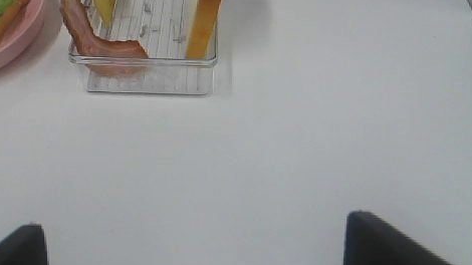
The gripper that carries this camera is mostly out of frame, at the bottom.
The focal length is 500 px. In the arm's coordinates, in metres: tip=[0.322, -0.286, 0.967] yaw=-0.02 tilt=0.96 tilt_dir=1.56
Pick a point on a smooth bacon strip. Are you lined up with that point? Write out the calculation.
Smooth bacon strip: at (91, 45)
Spot straight below the gripper: below the image
Gap right in the image ~ -0.081 m
Gap up in the image ~ 0.267 m
Image right, in the arm's axes = (cos(yaw), sin(yaw)) = (cos(-0.02), sin(-0.02)) = (1.000, -0.020)
Image up, in the arm's axes = (-sin(yaw), cos(yaw)) = (0.020, 1.000)
Move = gap right * image right + gap up * image up = -0.081 * (1.000, -0.020) + 0.267 * (0.020, 1.000) = (-0.076, 0.269) m
Target = tip + move = (0.322, -0.286) + (-0.076, 0.269) = (0.246, -0.017) m
Distance to move = sqrt((-0.076)**2 + 0.269**2) = 0.280 m
Lined up (within 0.02 m)? 0.280 >= 0.02, so no
